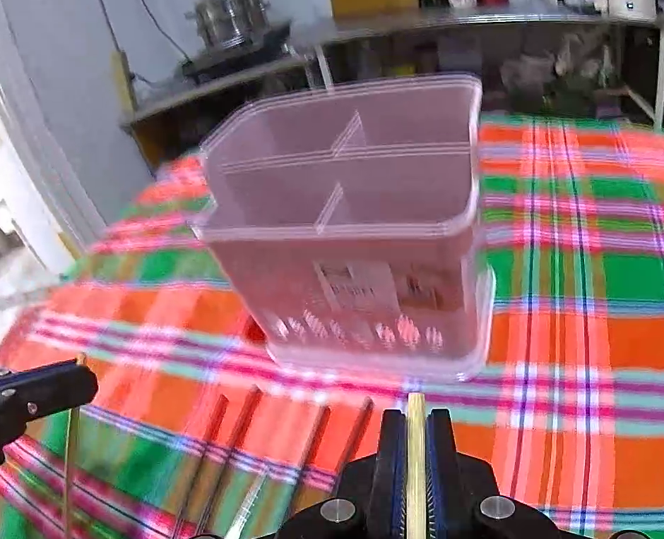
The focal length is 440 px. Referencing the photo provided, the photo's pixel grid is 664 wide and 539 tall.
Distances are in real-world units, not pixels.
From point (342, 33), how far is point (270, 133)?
1.066 metres

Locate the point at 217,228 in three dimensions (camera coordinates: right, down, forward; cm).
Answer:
(-6.6, -2.4, 24.3)

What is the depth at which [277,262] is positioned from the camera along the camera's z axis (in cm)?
22.0

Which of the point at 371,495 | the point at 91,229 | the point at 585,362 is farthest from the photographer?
the point at 91,229

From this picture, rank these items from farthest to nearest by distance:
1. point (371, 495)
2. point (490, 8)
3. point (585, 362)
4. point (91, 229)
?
point (91, 229) > point (490, 8) > point (585, 362) > point (371, 495)

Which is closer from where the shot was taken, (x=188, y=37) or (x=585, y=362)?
(x=585, y=362)

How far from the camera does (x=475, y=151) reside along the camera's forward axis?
17.9 centimetres

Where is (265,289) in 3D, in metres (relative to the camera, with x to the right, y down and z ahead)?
(-0.038, 0.011, 0.243)

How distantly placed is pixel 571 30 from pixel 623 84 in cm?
29.5

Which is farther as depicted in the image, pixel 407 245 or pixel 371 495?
pixel 407 245

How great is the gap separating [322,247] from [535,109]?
1.275m

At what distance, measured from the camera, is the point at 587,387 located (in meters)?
0.202

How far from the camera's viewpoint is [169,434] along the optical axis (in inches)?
10.64

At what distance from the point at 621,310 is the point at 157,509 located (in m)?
0.322

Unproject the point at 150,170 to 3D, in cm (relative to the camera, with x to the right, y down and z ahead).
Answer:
(-70.0, -38.4, 153.3)

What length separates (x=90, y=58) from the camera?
118.5 centimetres

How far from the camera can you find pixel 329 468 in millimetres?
219

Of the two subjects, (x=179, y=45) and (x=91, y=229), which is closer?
(x=91, y=229)

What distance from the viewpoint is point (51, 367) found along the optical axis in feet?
0.589

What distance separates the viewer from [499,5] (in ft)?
3.715

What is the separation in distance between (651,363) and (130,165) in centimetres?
161.7

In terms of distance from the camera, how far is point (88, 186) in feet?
4.201

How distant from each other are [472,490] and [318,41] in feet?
4.210
